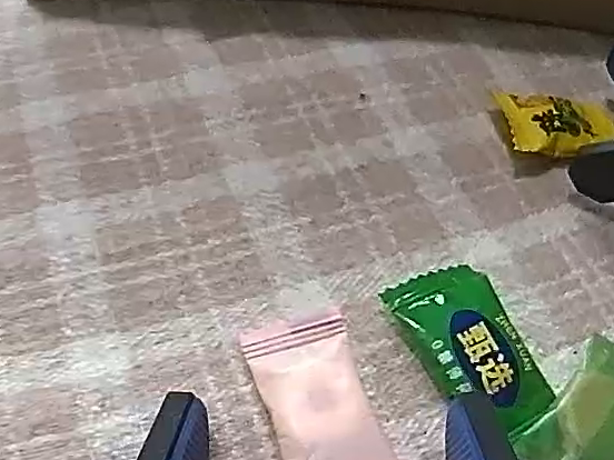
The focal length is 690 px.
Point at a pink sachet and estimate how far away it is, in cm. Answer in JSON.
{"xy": [330, 431], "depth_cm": 12.8}
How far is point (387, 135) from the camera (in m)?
0.19
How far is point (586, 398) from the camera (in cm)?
14.0
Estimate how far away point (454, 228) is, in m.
0.17
